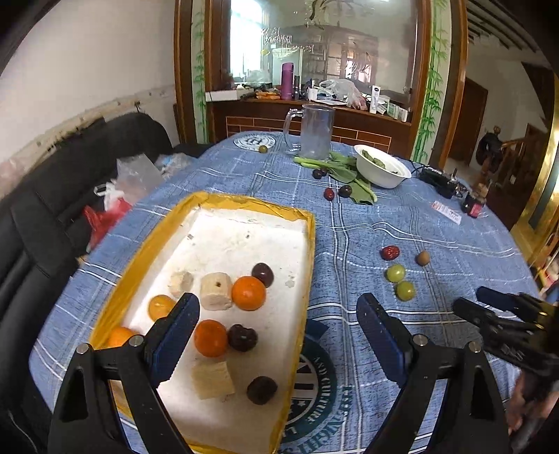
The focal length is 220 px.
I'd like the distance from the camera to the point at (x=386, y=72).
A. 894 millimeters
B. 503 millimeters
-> A
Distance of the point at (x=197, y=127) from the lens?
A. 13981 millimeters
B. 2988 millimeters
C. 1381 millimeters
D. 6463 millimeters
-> C
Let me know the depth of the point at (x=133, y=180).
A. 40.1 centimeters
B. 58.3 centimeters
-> B
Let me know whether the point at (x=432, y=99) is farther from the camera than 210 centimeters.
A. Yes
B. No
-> B
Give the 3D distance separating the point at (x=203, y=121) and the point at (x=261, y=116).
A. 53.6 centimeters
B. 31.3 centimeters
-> A
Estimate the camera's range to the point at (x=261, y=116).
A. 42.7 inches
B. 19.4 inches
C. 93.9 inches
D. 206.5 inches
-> A
